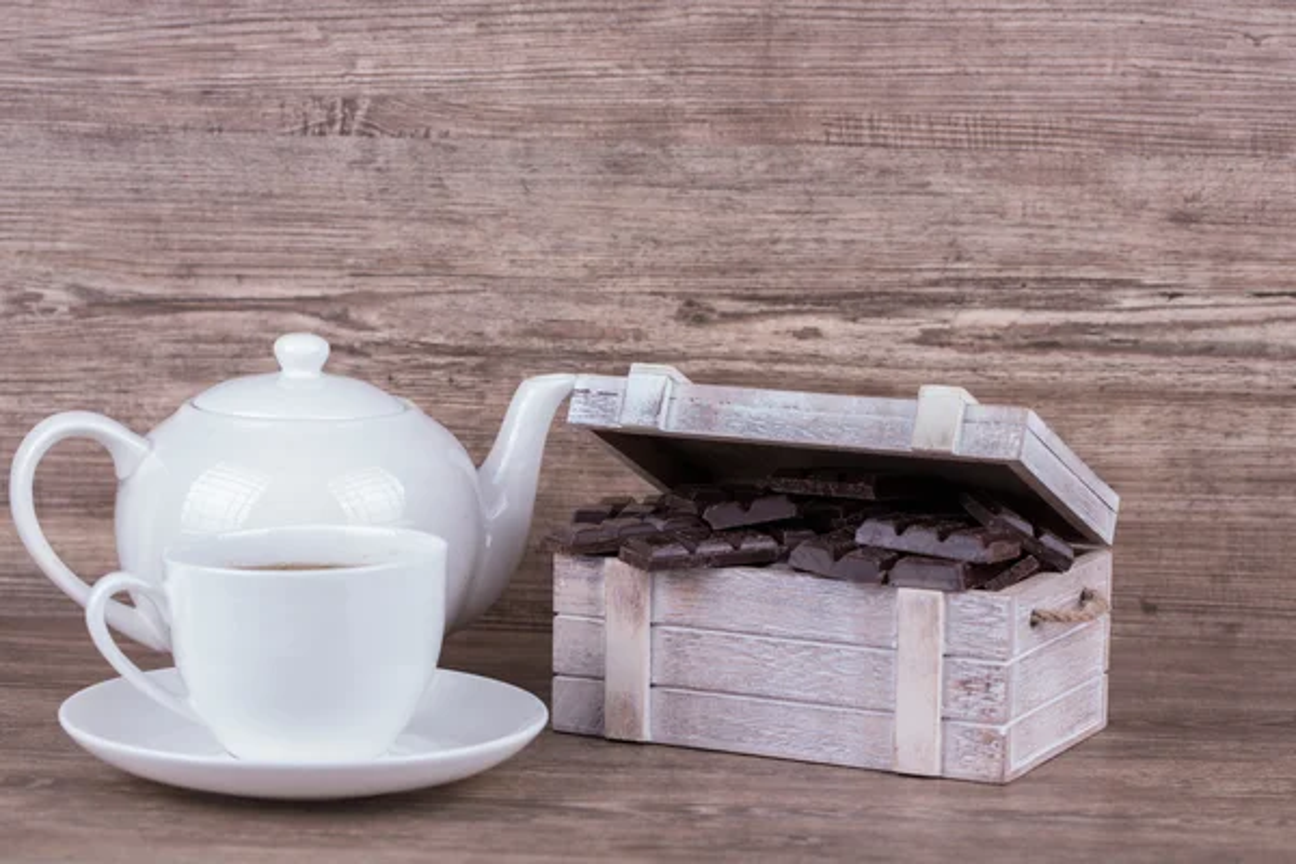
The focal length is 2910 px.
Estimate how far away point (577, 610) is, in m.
1.08
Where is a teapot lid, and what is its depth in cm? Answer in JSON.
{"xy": [299, 389], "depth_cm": 110.1}
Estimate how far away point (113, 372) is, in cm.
129.5
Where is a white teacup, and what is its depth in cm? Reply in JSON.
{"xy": [294, 638], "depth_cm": 95.4}
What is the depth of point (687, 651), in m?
1.05
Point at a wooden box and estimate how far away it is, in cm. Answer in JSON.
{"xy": [839, 629], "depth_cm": 102.7}
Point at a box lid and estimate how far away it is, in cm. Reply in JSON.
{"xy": [841, 437], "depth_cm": 101.2}
